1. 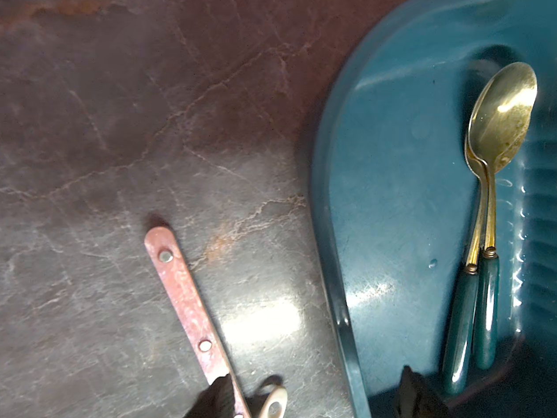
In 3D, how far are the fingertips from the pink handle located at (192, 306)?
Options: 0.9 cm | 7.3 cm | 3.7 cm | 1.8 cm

7.3 cm

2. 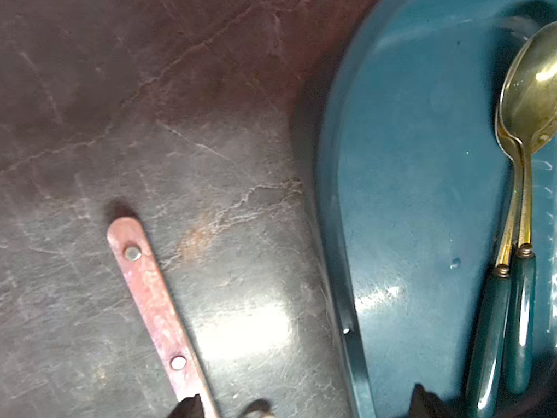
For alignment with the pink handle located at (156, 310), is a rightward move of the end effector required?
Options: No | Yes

No

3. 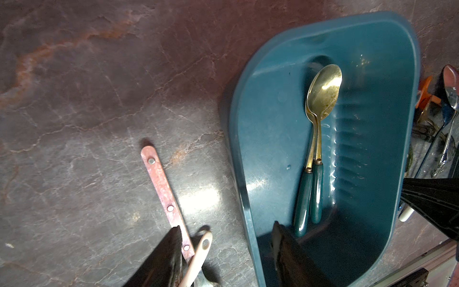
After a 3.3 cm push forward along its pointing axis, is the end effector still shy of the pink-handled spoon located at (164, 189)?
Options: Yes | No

Yes

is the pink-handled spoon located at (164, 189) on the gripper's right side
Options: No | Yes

No

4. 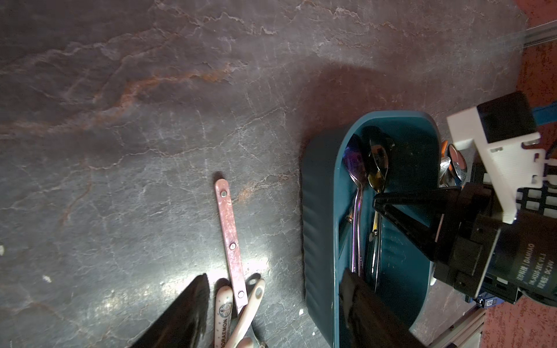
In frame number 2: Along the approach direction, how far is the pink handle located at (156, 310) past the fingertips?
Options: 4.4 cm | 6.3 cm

4.4 cm

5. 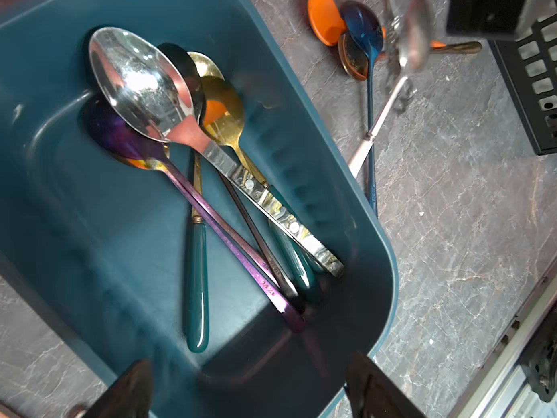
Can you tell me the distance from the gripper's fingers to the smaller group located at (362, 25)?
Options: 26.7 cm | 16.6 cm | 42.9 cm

26.7 cm

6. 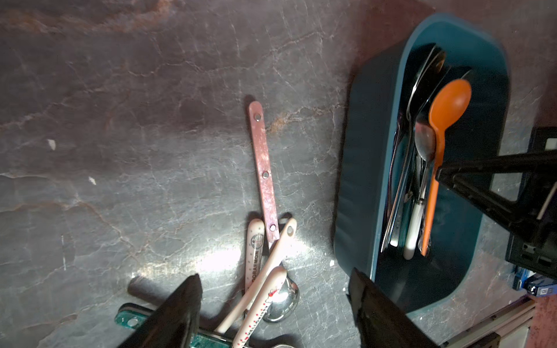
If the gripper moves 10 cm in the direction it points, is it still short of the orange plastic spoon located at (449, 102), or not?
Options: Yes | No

Yes

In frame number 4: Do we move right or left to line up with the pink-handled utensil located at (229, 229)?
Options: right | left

left

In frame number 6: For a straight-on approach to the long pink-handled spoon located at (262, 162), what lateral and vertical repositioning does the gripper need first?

left: 1.2 cm; up: 2.0 cm

